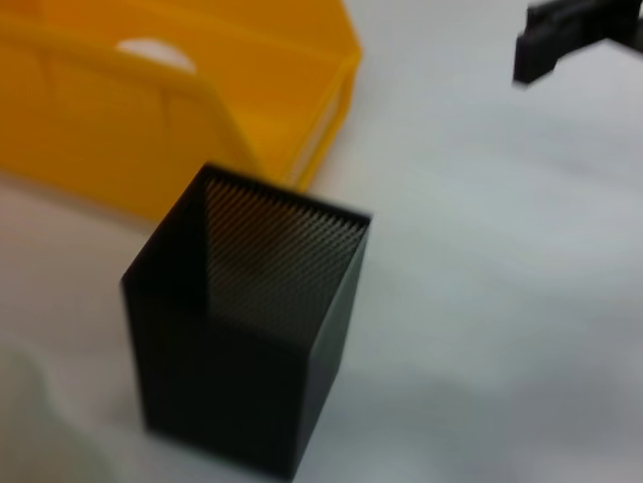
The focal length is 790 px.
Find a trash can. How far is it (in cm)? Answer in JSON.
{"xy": [141, 105], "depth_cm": 36.2}
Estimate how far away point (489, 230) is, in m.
0.47
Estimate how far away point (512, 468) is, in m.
0.36
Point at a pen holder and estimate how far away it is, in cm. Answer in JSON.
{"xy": [245, 340], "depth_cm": 27.4}
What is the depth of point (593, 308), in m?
0.43
